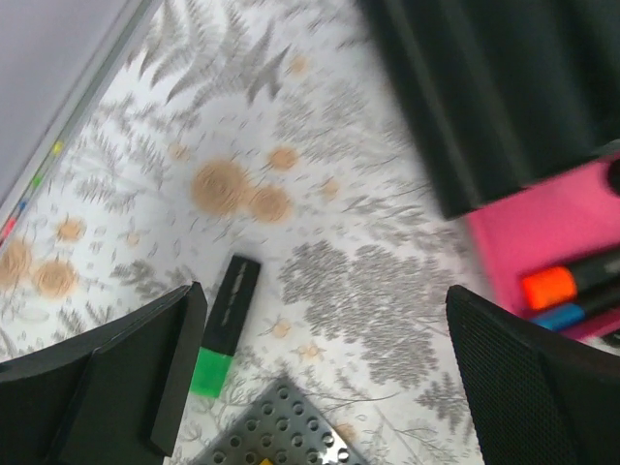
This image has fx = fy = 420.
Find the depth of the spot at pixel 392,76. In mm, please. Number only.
305

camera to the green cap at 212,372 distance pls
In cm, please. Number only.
30

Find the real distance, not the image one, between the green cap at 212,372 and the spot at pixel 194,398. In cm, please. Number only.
3

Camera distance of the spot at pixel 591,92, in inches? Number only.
6

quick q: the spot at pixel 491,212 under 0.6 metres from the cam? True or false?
true

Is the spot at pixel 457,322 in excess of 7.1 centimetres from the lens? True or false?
true

